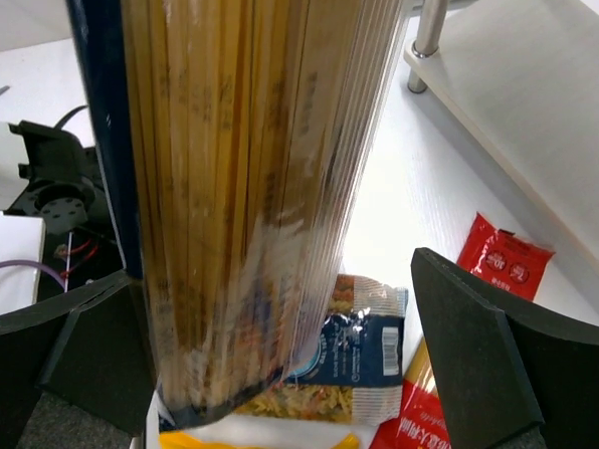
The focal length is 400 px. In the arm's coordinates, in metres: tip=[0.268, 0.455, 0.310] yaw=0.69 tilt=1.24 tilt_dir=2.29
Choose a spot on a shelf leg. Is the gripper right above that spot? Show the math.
Shelf leg: at (430, 16)
Spot straight below the gripper: (297, 255)
Gap right in the picture ~ 0.106 m
Gap up in the picture ~ 0.283 m
Picture right, in the arm's axes = (cos(yaw), sin(yaw)) = (cos(0.69), sin(0.69)) = (0.771, 0.637)
Picture up, in the arm's axes = (-sin(yaw), cos(yaw)) = (-0.637, 0.771)
Move = gap right * picture right + gap up * picture up = 0.106 * (0.771, 0.637) + 0.283 * (-0.637, 0.771) = (-0.099, 0.286) m
New position = tip + move = (0.268, 0.455) + (-0.099, 0.286) = (0.169, 0.741) m
Length of the move = sqrt((-0.099)**2 + 0.286**2) = 0.303 m
Lined up (within 0.02 m)? 0.303 >= 0.02, so no
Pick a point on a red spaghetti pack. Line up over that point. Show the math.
Red spaghetti pack: at (504, 260)
Spot straight below the gripper: (297, 255)
Gap right in the picture ~ 0.174 m
Gap up in the picture ~ 0.055 m
Picture right, in the arm's axes = (cos(yaw), sin(yaw)) = (cos(0.69), sin(0.69)) = (0.771, 0.637)
Picture up, in the arm's axes = (-sin(yaw), cos(yaw)) = (-0.637, 0.771)
Move = gap right * picture right + gap up * picture up = 0.174 * (0.771, 0.637) + 0.055 * (-0.637, 0.771) = (0.099, 0.153) m
New position = tip + move = (0.268, 0.455) + (0.099, 0.153) = (0.367, 0.608) m
Length of the move = sqrt(0.099**2 + 0.153**2) = 0.182 m
Already lined up (within 0.02 m)? 0.182 >= 0.02, so no
